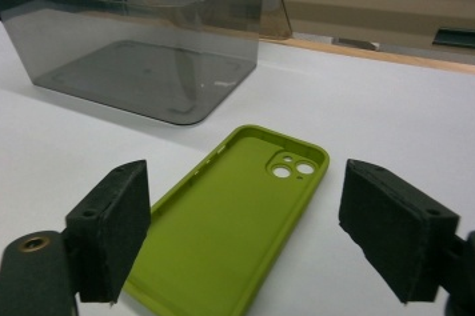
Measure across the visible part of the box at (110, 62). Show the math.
True size ≈ 25.2 cm
Edges: (23, 62), (255, 62)
Apparent size = 255 − 23 = 232 px
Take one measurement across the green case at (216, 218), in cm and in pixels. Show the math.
True size ≈ 7.5 cm
Edges: (170, 192), (278, 253)
Apparent size = √((278 − 170)² + (253 − 192)²) = 124 px
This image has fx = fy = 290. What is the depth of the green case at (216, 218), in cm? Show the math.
Distance = focal length × true size ÷ apparent size = 290 × 7.5 ÷ 124 = 17.5 cm
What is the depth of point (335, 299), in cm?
14.0
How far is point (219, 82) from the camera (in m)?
0.27
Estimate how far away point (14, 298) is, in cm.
4.7
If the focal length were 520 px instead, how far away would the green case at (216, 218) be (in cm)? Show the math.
Distance = focal length × true size ÷ apparent size = 520 × 7.5 ÷ 124 = 31.5 cm
